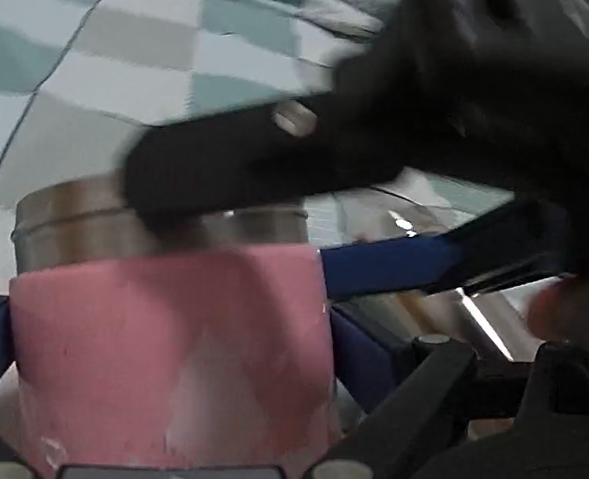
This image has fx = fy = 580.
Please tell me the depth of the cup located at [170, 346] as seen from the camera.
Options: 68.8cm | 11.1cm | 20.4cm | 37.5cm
11.1cm
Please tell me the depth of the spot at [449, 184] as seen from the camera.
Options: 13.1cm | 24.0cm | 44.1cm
44.1cm
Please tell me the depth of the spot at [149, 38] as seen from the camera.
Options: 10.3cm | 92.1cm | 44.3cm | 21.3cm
44.3cm
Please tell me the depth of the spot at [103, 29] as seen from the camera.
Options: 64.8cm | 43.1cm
43.1cm
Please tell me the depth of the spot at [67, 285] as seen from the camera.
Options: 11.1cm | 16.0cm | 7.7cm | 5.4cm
11.1cm
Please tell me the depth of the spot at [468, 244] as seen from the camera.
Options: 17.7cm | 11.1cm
17.7cm
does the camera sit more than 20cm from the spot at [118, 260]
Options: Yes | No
No
